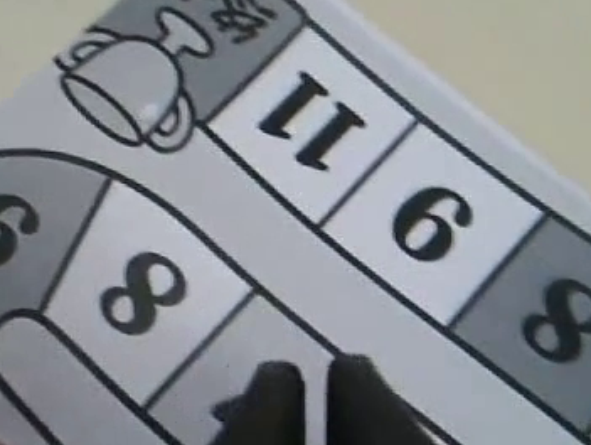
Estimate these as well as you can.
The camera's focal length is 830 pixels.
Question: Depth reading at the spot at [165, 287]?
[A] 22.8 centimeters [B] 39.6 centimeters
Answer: [A] 22.8 centimeters

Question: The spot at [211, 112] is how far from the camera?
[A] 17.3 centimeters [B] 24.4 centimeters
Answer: [B] 24.4 centimeters

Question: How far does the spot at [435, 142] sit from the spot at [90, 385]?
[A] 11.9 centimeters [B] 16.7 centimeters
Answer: [A] 11.9 centimeters

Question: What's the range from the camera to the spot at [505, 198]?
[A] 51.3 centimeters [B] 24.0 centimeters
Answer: [B] 24.0 centimeters

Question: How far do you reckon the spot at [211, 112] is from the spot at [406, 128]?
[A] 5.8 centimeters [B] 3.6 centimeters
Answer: [A] 5.8 centimeters

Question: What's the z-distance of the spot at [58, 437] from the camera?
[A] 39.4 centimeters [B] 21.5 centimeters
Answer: [B] 21.5 centimeters

